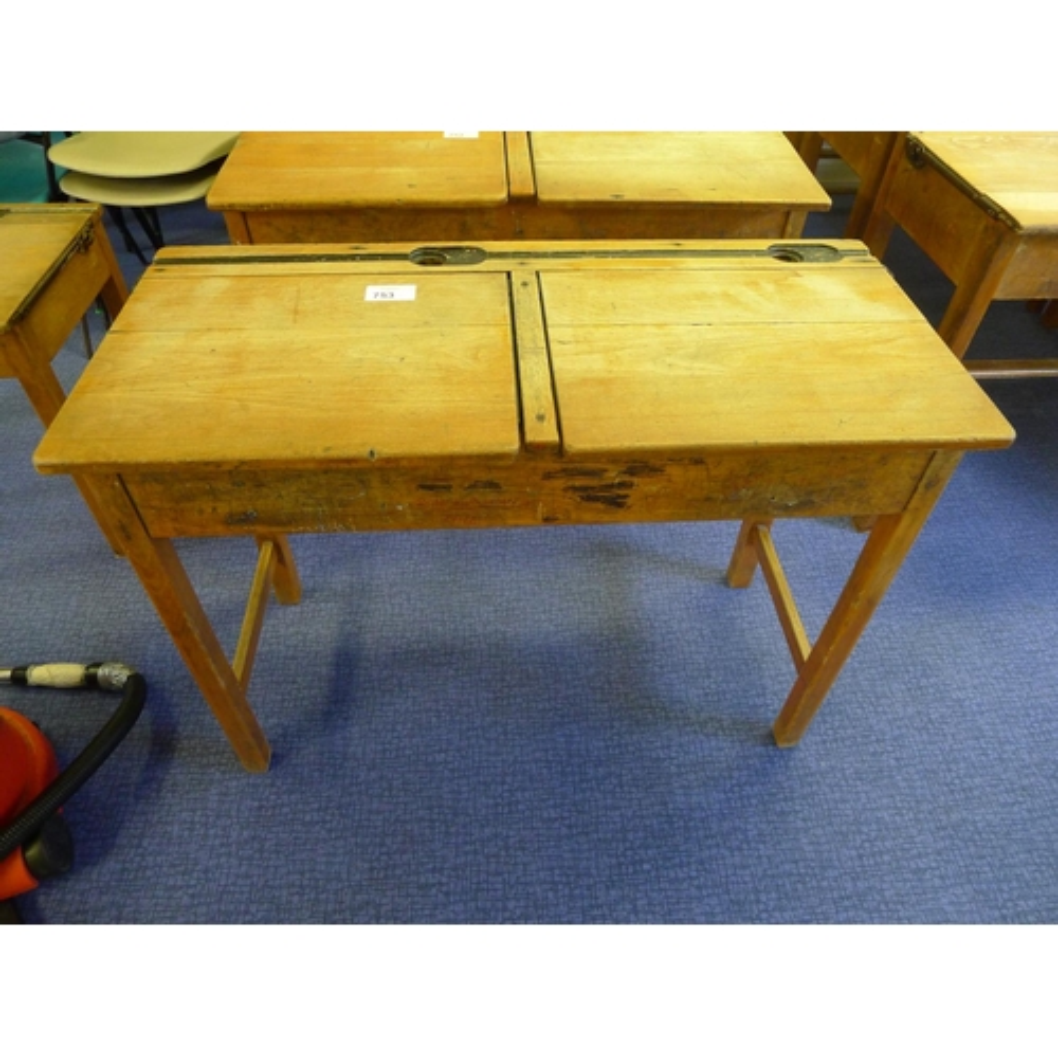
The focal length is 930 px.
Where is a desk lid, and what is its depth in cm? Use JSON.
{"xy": [511, 360], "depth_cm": 112.3}
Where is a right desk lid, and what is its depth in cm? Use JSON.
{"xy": [752, 358], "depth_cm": 113.3}
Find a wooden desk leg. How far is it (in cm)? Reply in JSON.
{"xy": [187, 625], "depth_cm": 119.9}
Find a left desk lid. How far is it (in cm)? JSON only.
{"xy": [362, 172], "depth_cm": 156.8}
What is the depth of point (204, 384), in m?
1.081
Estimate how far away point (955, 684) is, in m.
1.625
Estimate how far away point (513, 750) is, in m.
1.527
